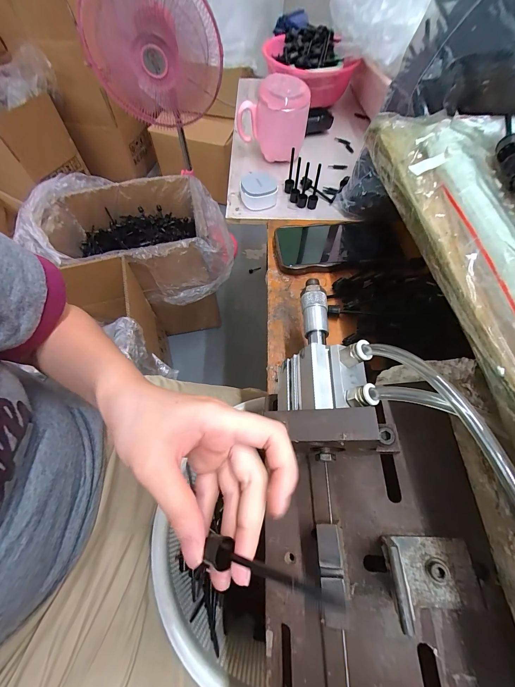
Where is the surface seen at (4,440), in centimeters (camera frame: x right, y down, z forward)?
(-19.5, 7.5, 21.3)

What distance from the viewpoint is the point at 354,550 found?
19.3cm

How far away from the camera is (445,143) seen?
221 millimetres

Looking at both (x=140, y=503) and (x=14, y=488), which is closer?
(x=14, y=488)

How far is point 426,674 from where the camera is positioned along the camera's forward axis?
158mm

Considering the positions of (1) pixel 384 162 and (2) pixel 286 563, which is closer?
(2) pixel 286 563

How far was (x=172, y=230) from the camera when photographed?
3.129ft

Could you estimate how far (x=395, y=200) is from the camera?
23.5 centimetres

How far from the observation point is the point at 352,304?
32.0 centimetres

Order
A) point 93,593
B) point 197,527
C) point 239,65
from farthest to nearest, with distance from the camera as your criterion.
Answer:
point 239,65
point 93,593
point 197,527

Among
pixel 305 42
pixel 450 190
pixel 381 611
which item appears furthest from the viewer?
pixel 305 42

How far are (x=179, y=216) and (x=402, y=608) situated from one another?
1140 mm

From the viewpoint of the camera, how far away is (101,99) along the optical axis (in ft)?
4.19

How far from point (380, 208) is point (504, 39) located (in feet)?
0.56

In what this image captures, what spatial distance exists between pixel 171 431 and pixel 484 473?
0.735 ft

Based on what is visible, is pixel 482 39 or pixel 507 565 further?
pixel 482 39

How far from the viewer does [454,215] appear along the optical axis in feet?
0.63

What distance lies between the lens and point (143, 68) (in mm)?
729

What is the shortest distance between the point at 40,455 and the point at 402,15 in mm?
718

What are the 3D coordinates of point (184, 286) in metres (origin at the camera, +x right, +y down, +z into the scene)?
(-0.231, -0.179, 0.871)

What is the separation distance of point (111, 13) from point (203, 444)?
1.13 metres

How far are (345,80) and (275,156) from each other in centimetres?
20.7

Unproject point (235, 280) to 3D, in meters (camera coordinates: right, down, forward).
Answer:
(-0.105, -0.298, 1.299)
